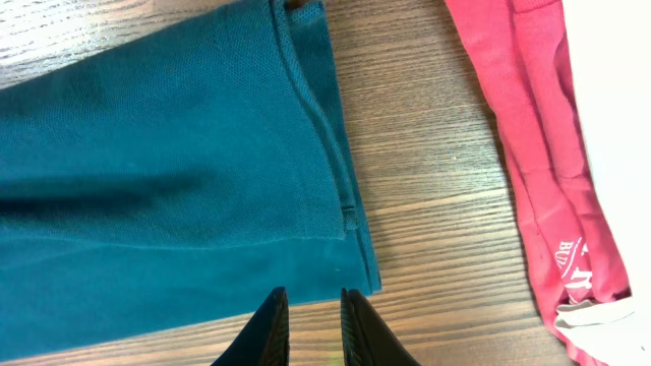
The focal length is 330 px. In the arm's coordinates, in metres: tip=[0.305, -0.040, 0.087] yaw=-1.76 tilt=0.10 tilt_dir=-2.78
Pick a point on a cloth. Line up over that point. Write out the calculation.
Cloth: pixel (181, 207)
Where the gripper would land: (314, 172)
Offset right in the picture ≈ -0.070 m
Offset up in the picture ≈ -0.021 m
Picture right, in the arm's axes = (cos(yaw), sin(yaw)) = (cos(-1.76), sin(-1.76)) = (-0.188, -0.982)
Picture up, in the arm's axes = (-sin(yaw), cos(yaw)) = (0.982, -0.188)
Move = offset right × picture right + offset up × picture up = -0.070 × (-0.188, -0.982) + (-0.021) × (0.982, -0.188) = (-0.007, 0.073) m
Target = tip + move = (0.305, -0.040) + (-0.007, 0.073) = (0.298, 0.033) m
Length of the move = √((-0.007)² + 0.073²) = 0.073 m
Lined up already (within 0.02 m)? 0.073 ≥ 0.02, so no
